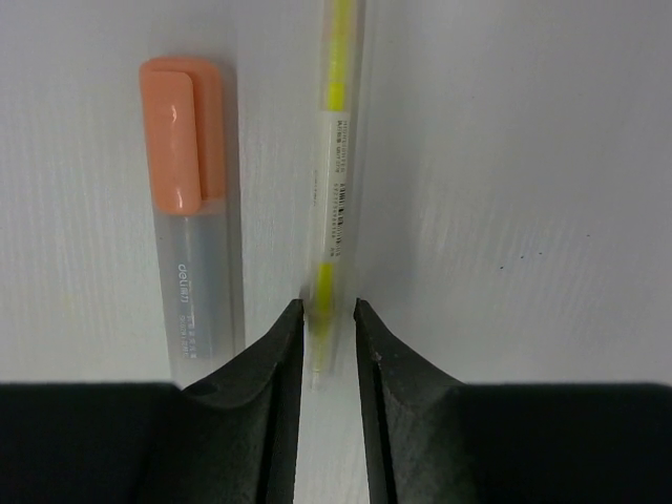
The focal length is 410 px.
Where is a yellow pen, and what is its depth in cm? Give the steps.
Location: (339, 46)
Edges: (314, 185), (346, 187)
Apparent size = sqrt((346 - 314)**2 + (187 - 185)**2) = 32 px
Physical size ~ 1.0 cm
Distance = focal length * physical size / apparent size = 410 * 1.0 / 32 = 12.8 cm
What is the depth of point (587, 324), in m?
0.152
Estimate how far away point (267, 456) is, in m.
0.075
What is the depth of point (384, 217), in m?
0.142
